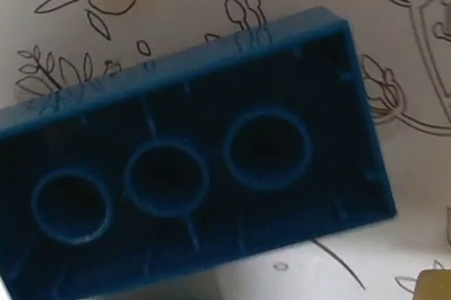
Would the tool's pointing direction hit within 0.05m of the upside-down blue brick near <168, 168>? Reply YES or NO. YES.
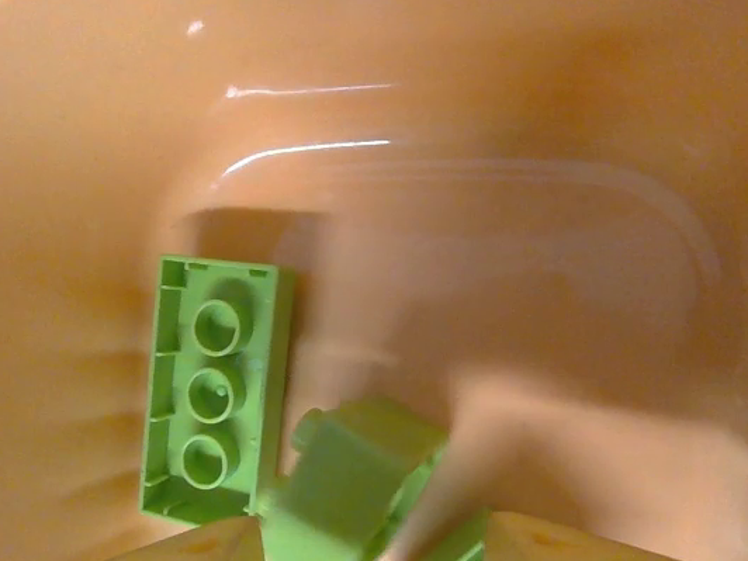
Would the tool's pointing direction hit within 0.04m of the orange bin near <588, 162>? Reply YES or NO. NO.
